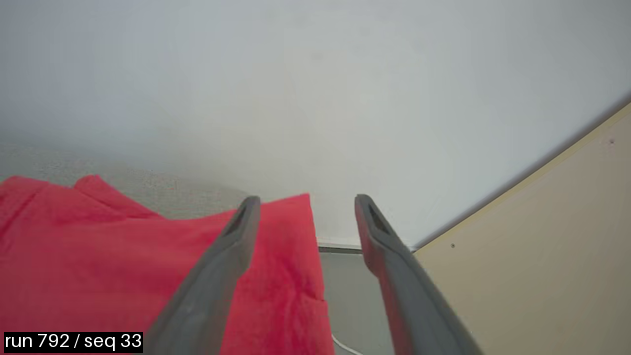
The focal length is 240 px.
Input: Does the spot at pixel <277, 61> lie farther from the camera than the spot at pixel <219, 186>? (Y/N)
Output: N.
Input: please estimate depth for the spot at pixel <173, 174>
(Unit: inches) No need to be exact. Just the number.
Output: 14
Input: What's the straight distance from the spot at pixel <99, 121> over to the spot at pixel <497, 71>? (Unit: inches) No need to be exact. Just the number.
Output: 23
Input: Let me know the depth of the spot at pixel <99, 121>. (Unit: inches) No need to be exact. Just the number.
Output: 11
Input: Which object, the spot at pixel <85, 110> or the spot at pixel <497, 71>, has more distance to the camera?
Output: spot at pixel <497, 71>
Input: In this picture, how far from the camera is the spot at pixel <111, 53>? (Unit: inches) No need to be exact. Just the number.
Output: 9
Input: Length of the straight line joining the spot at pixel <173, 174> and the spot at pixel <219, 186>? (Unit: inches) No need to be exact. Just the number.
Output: 3
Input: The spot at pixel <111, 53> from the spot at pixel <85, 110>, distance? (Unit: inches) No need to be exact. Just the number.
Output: 3
